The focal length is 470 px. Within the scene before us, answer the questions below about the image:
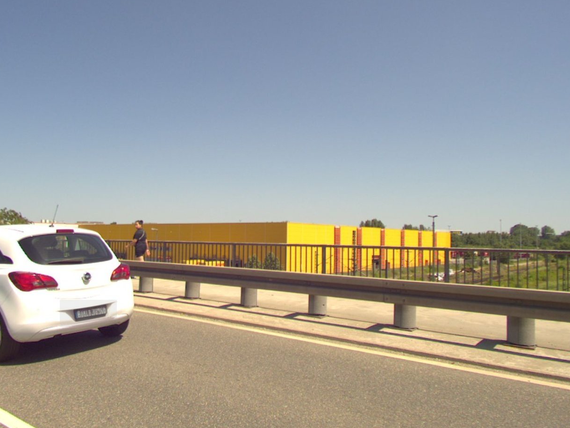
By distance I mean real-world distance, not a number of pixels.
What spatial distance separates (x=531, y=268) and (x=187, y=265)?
18.6 ft

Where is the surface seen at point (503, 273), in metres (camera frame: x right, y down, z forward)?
(3.58, 0.97, 8.29)

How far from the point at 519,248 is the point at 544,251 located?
33 cm

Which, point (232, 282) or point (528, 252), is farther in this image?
point (528, 252)

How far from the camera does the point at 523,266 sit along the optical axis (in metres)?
8.16

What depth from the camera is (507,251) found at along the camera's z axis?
27.2ft

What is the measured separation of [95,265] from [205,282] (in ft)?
11.7

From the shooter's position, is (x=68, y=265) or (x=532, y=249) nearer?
(x=68, y=265)

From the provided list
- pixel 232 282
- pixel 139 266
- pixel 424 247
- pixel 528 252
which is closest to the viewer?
pixel 139 266

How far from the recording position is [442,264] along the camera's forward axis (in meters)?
8.87

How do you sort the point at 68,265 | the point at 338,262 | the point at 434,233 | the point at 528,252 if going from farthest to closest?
1. the point at 434,233
2. the point at 338,262
3. the point at 528,252
4. the point at 68,265

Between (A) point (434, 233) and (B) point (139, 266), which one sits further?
(A) point (434, 233)

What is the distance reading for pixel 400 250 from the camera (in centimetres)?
928

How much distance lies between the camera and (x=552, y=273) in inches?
313

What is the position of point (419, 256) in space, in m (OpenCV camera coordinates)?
(2.47, 0.78, 9.14)

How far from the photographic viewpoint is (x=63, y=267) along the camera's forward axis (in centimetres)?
428

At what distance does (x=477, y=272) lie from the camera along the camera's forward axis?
28.1ft

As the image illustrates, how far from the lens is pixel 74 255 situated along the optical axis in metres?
4.45

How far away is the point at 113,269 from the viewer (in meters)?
4.58

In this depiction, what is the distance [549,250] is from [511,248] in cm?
51

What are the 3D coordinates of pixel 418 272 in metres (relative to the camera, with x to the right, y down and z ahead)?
(2.45, 1.06, 9.10)

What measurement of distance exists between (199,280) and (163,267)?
245 cm

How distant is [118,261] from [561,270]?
22.0 feet
